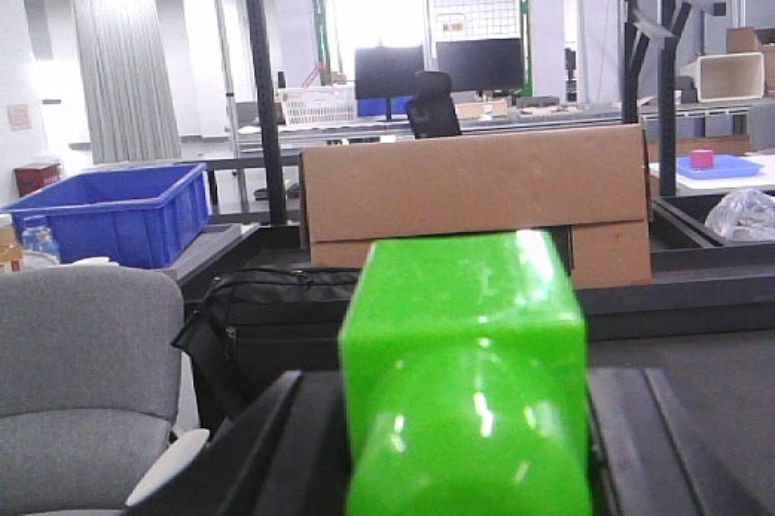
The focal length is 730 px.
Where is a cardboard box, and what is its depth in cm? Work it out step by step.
Location: (570, 176)
Edge pixels: (307, 225), (645, 203)
Size in pixels = √((645 − 307)² + (225 − 203)²) = 339 px
Real size ≈ 44.5 cm
Depth = focal length × real size / size in pixels = 730 × 44.5 / 339 = 95.8 cm
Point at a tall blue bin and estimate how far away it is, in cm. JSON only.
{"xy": [137, 216], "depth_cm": 142.2}
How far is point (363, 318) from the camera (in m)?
0.091
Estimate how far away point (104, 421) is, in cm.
115.1
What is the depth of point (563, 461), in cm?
8.0
